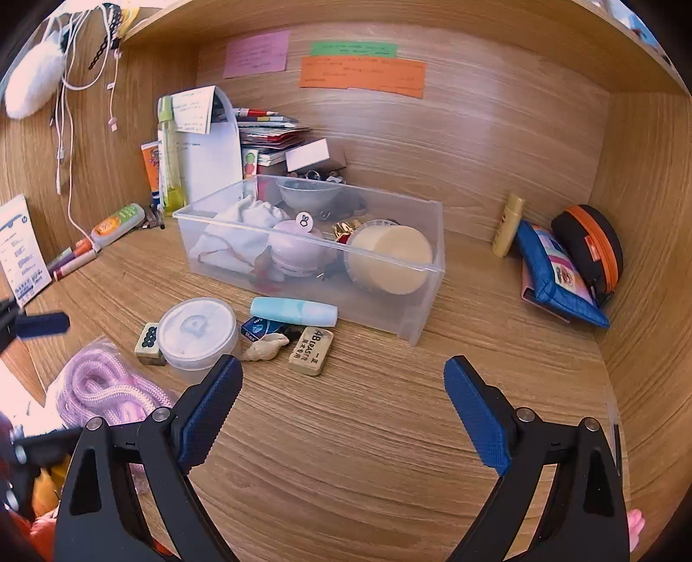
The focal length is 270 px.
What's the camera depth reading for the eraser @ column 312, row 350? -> 19.1 centimeters
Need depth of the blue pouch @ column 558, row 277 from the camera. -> 22.3 centimeters
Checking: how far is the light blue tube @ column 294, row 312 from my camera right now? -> 20.9 centimeters
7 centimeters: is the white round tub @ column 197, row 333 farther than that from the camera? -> Yep
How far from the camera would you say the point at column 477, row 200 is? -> 37.4 centimeters
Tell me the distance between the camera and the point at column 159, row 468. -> 4.3 centimeters
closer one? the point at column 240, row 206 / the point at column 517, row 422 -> The point at column 517, row 422
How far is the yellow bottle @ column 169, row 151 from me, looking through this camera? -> 32.9 centimeters
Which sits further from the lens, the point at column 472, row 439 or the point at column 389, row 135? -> The point at column 389, row 135
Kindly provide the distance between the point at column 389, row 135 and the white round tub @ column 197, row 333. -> 38.3 centimeters
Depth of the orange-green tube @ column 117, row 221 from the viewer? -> 31.6 centimeters
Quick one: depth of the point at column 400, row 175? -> 39.9 centimeters
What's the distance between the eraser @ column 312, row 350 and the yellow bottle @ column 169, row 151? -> 39.8 centimeters
